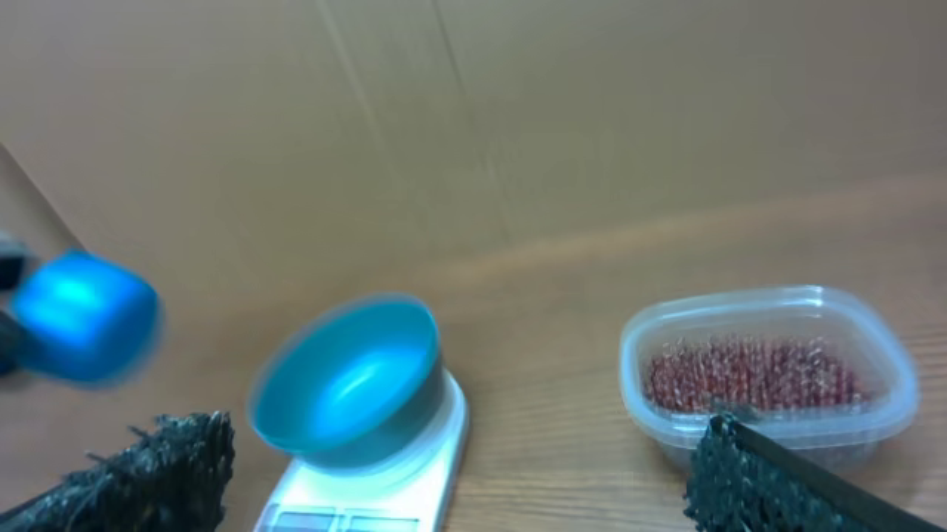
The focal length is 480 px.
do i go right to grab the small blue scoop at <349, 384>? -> No.
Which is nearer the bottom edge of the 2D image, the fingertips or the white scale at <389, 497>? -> The white scale at <389, 497>.
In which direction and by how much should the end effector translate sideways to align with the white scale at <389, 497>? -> 2.5 inches to the left.
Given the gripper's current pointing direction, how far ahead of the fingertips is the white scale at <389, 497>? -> 7.6 inches.
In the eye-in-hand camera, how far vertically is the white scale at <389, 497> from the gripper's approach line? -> 9.9 inches down.
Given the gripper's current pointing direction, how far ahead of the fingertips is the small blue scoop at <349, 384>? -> 12.1 inches.
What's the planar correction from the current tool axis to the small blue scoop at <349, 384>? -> 4.7 inches to the left, 9.2 inches down.
